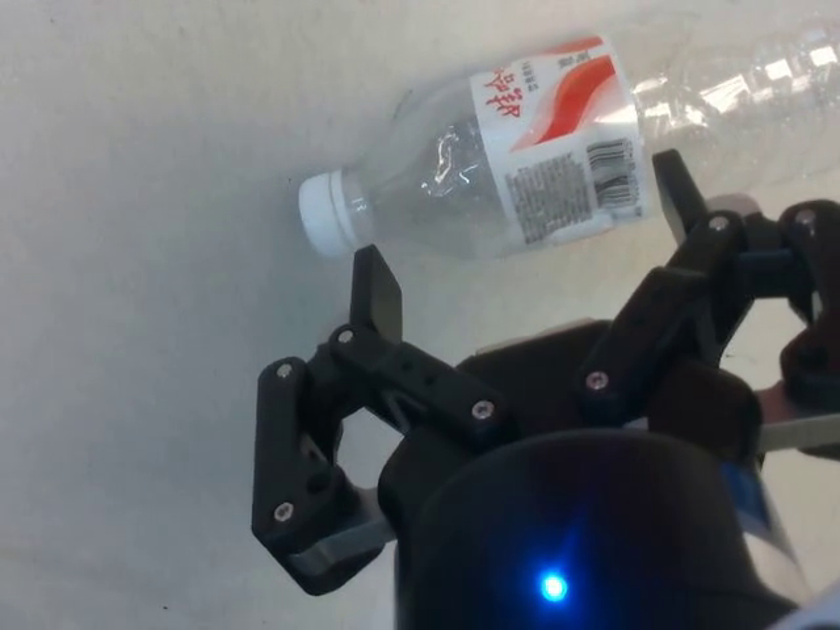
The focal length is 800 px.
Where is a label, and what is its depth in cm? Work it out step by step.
Location: (558, 118)
Edge pixels: (538, 54), (591, 234)
Apparent span = sqrt((591 - 538)^2 + (234 - 54)^2) = 188 px
Real span: about 6.4 cm
Depth = focal length * real span / apparent span = 800 * 6.4 / 188 = 27.2 cm
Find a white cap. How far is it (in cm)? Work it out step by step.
Location: (324, 213)
Edge pixels: (316, 176), (337, 255)
Apparent span = sqrt((337 - 316)^2 + (255 - 176)^2) = 82 px
Real span: about 3.0 cm
Depth = focal length * real span / apparent span = 800 * 3.0 / 82 = 29.3 cm
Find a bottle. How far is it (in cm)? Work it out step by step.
Location: (523, 156)
Edge pixels: (551, 49), (602, 231)
Apparent span = sqrt((602 - 551)^2 + (231 - 49)^2) = 189 px
Real span: about 6.4 cm
Depth = focal length * real span / apparent span = 800 * 6.4 / 189 = 27.1 cm
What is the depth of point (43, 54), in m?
0.29
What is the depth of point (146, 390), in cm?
40.0
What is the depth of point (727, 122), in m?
0.25
